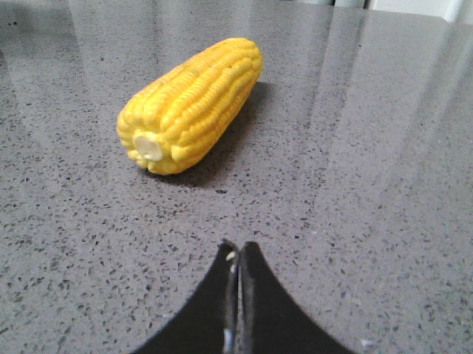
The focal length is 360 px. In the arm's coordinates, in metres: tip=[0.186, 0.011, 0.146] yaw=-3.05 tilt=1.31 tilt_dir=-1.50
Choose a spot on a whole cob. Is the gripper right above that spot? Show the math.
Whole cob: pixel (192, 103)
Going straight down, the gripper lands at: (235, 333)
Gap right in the picture ≈ -0.025 m
Gap up in the picture ≈ 0.103 m
Picture right, in the arm's axes = (cos(yaw), sin(yaw)) = (cos(-3.05), sin(-3.05)) = (-0.996, -0.091)
Picture up, in the arm's axes = (-sin(yaw), cos(yaw)) = (0.091, -0.996)
Move = gap right * picture right + gap up * picture up = -0.025 * (-0.996, -0.091) + 0.103 * (0.091, -0.996) = (0.034, -0.100) m
New position = tip + move = (0.186, 0.011) + (0.034, -0.100) = (0.220, -0.089) m
Distance to move = sqrt(0.034^2 + (-0.100)^2) = 0.106 m
Lined up (within 0.02 m)? 0.106 >= 0.02, so no
